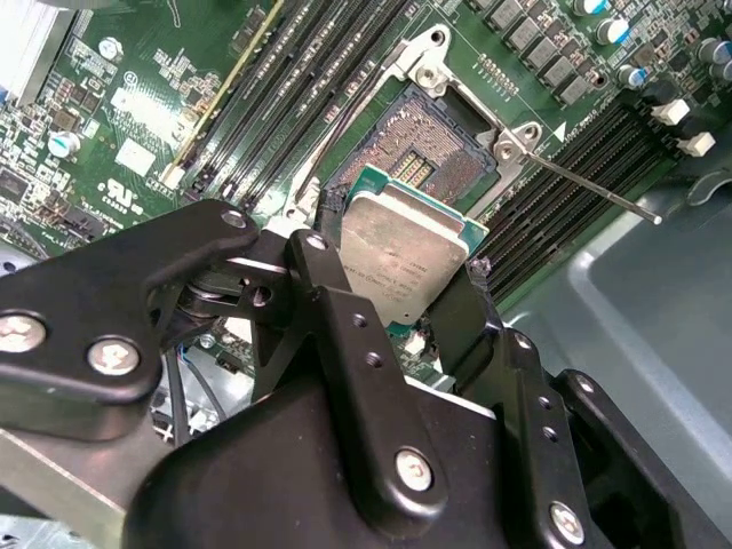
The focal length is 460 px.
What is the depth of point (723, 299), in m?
0.158
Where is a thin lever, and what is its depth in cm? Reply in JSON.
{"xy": [594, 188], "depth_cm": 15.2}
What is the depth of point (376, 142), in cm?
18.8
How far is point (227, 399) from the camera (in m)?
0.283
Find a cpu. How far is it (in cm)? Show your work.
Position in the image: (404, 246)
Opposite edges: (342, 223), (447, 283)
Size in pixels = sqrt((447 - 342)^2 + (283 - 223)^2) = 121 px
True size: about 4.1 cm
Depth = focal length * true size / size in pixels = 460 * 4.1 / 121 = 15.6 cm
